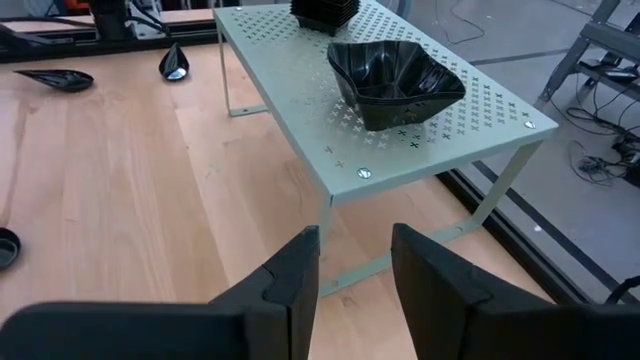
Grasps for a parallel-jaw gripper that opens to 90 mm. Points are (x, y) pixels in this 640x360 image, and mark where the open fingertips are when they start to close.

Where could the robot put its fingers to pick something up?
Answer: [[151, 64], [199, 64]]

